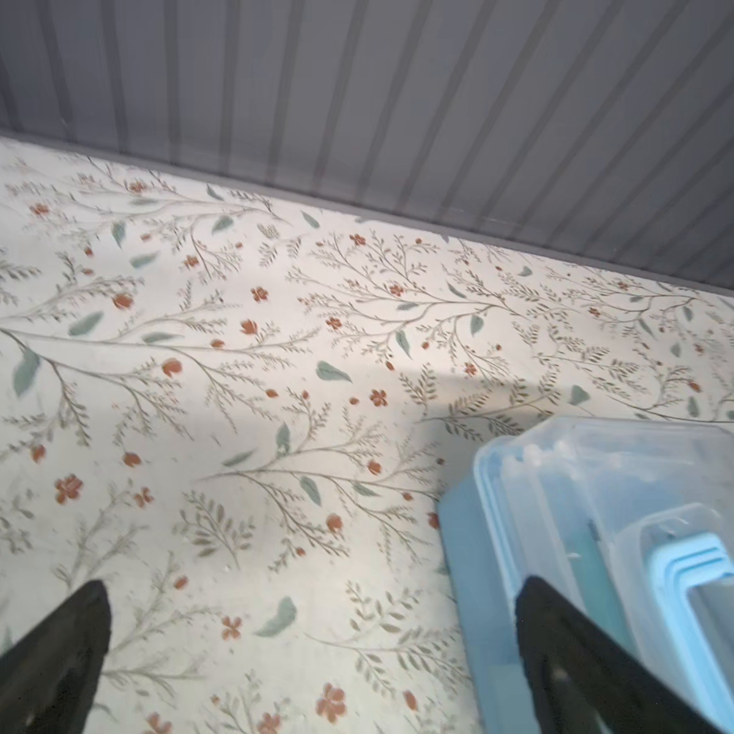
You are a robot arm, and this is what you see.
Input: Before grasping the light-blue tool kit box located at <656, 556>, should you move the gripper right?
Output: Yes
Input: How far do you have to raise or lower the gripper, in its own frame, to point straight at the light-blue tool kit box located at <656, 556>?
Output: 7 centimetres down
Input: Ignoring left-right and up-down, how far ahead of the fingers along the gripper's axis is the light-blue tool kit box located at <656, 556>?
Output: 7 centimetres
